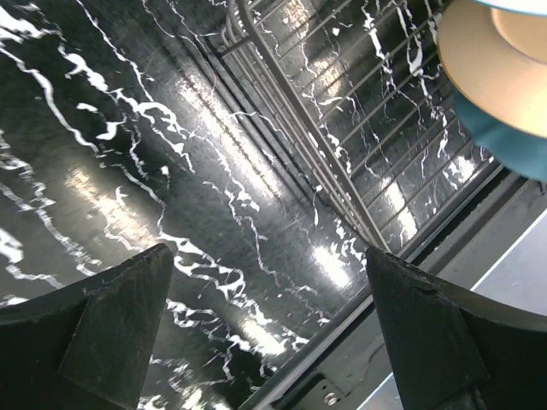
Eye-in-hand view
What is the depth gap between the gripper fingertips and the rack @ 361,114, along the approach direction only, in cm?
~20.0 centimeters
